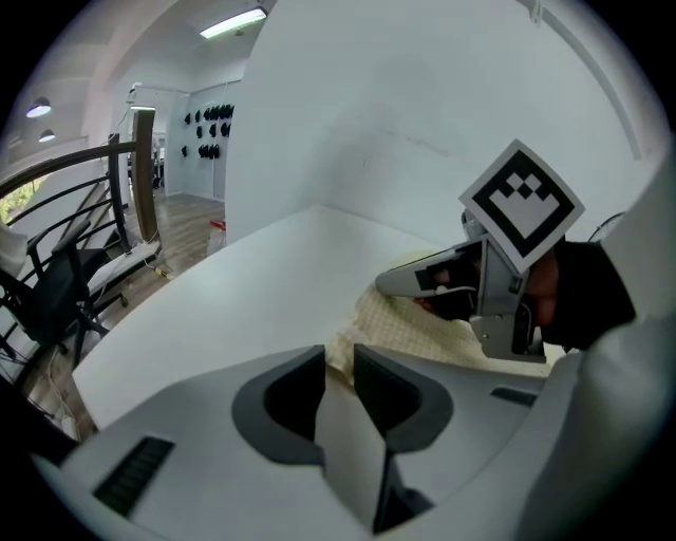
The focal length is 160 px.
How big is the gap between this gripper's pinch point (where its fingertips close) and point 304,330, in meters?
0.05

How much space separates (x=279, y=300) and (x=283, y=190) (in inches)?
19.31

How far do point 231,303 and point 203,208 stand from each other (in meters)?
3.16

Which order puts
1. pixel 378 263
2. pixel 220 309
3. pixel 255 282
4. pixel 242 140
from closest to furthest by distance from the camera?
pixel 220 309, pixel 255 282, pixel 378 263, pixel 242 140

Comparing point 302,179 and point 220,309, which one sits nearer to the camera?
point 220,309

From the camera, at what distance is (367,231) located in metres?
0.40

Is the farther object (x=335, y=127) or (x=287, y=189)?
(x=287, y=189)

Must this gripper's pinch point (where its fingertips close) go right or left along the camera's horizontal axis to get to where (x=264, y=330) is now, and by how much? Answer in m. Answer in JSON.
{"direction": "left", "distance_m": 0.071}

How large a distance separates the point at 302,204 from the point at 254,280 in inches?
16.90

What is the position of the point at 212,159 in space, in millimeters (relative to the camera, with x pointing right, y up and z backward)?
(-2385, 2143, -2171)

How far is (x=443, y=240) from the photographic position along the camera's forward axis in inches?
18.98

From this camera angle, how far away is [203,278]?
0.481 ft

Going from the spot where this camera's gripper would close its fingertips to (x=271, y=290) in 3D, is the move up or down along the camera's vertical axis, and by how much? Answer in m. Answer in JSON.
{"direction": "up", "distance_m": 0.033}

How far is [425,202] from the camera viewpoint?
1.438 feet

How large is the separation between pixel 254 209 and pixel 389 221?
511 mm

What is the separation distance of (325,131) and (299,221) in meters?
0.32

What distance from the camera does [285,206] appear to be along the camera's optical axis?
53.5 cm

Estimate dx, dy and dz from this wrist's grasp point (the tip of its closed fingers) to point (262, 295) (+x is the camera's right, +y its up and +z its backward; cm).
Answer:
(-8.7, 2.9, -4.5)

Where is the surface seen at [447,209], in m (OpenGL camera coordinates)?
(0.347, 0.198, -0.432)

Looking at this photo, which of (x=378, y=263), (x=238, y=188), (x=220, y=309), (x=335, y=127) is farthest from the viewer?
(x=238, y=188)

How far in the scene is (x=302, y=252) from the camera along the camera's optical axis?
0.24 metres

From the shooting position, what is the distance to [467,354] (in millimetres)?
140

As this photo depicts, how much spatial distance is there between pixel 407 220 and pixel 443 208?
4.87 inches

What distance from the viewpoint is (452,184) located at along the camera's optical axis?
0.39 m

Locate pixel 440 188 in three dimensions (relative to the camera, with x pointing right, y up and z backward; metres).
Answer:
(0.314, 0.255, -0.406)

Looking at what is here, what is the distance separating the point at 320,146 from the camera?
415 millimetres
